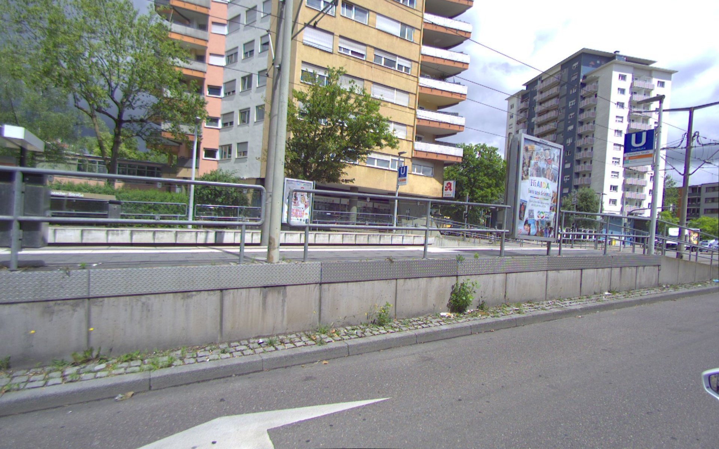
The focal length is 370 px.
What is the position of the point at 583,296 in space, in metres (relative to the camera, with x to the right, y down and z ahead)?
(4.50, 1.36, 7.50)

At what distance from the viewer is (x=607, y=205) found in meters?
76.5

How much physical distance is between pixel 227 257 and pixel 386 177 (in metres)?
27.8

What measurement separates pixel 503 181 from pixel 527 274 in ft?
5.72

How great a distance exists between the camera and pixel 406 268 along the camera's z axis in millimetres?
5398

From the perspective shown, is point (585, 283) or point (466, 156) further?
point (466, 156)

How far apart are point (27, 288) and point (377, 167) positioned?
94.9 ft

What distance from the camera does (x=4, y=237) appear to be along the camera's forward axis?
10.8 ft

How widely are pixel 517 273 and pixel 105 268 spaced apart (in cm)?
622

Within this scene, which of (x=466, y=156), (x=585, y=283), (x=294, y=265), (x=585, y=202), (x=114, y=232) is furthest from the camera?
(x=585, y=202)

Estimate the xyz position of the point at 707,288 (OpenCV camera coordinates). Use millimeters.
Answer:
(9383, 1603, 10028)

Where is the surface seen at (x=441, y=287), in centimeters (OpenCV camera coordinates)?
(124, 91, 581)

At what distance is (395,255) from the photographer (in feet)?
19.6

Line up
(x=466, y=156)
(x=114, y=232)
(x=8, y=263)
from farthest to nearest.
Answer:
(x=466, y=156), (x=114, y=232), (x=8, y=263)

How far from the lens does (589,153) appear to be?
7944 centimetres

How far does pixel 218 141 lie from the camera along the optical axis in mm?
33434

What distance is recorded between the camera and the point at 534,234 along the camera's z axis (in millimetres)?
7081

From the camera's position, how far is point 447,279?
19.3 ft

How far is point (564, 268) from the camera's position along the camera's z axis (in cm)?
753

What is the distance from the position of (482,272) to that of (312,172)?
20.9 metres

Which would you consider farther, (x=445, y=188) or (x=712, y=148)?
(x=445, y=188)

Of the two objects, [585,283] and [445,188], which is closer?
[585,283]

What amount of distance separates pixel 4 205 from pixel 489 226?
6.32 metres
